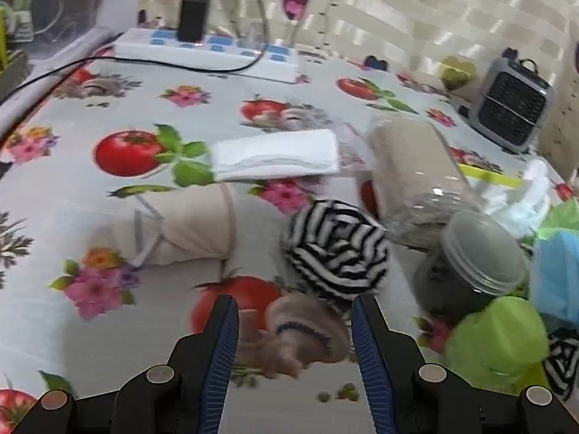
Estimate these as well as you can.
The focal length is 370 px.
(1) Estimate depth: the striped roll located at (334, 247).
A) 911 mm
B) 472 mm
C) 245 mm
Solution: C
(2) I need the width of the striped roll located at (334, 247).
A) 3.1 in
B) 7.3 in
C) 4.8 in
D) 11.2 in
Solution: A
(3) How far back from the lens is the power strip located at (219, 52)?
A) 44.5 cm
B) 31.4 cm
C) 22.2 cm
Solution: A
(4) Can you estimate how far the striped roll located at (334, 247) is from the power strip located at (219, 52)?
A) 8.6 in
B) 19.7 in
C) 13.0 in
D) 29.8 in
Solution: C
